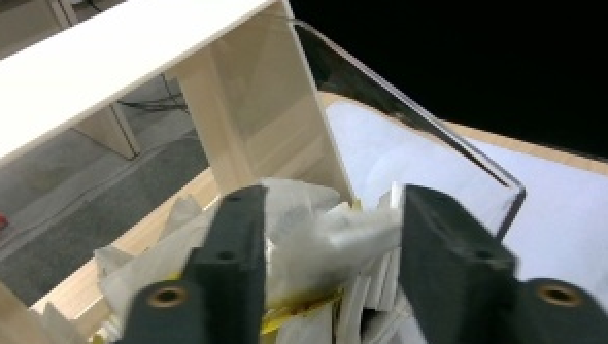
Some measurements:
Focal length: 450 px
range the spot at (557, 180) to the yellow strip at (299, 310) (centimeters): 37.9
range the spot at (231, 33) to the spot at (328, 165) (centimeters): 6.6
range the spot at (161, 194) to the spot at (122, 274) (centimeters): 146.6
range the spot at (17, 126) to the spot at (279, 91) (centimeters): 9.7
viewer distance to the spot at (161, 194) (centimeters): 154.9
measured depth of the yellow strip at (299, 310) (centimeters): 11.6
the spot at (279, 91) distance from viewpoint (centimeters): 18.3
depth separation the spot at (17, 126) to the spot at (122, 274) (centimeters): 3.8
